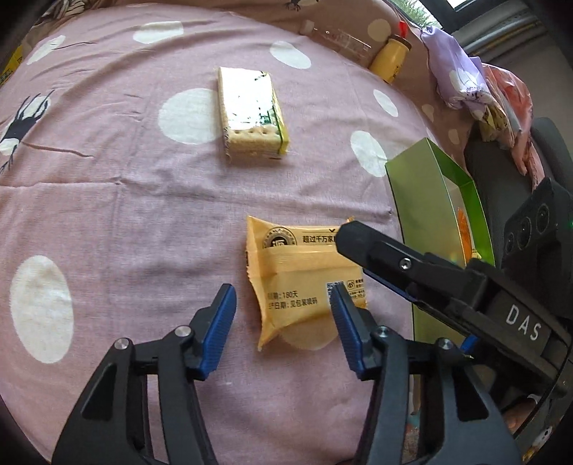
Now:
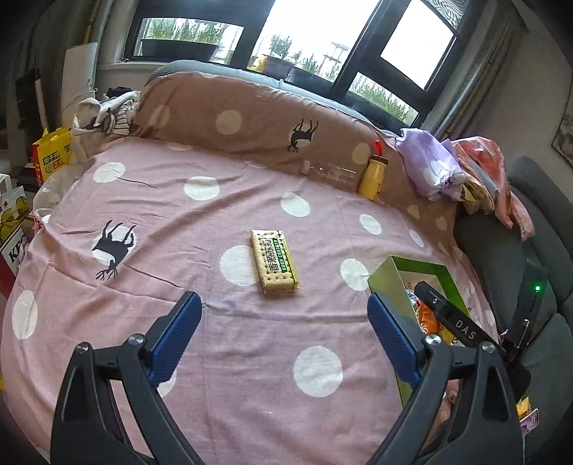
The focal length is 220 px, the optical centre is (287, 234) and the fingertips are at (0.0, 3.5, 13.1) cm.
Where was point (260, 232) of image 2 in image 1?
[233, 71]
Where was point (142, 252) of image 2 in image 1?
[50, 119]
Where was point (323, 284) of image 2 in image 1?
[326, 155]
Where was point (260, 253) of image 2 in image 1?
[228, 97]
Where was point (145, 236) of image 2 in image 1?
[60, 96]
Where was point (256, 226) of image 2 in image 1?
[229, 66]
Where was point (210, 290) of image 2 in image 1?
[133, 155]
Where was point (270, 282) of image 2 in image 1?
[239, 136]
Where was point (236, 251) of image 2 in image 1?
[190, 96]
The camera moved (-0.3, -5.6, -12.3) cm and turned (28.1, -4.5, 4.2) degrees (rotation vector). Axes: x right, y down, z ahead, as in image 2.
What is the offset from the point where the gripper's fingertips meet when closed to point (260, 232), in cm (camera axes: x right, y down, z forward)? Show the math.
Same point in image 1: (233, 71)
Lens distortion: too large to triangulate
Depth by eye ~ 34.7 cm
Right of the camera = (x - centre x) * depth / focal length = (260 - 287) * 34.7 / 220 = -4.3 cm
Down from the camera = (y - centre y) * depth / focal length = (232 - 234) * 34.7 / 220 = -0.3 cm
Offset = (right, down, depth) - fingertips = (-4.3, -0.3, 34.7) - (0.0, 3.5, 13.1) = (-4.3, -3.8, 21.6) cm
Would the fingertips close on that exact spot? no
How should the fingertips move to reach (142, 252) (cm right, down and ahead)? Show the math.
Same point in image 1: (50, 119)
Lens distortion: too large to triangulate
Depth by eye ~ 24.9 cm
Right of the camera ~ -19.5 cm
Down from the camera ~ 2.5 cm
Offset = (right, down, depth) - fingertips = (-19.5, 2.5, 24.9) - (0.0, 3.5, 13.1) = (-19.5, -1.0, 11.8) cm
Would the fingertips close on that exact spot? no
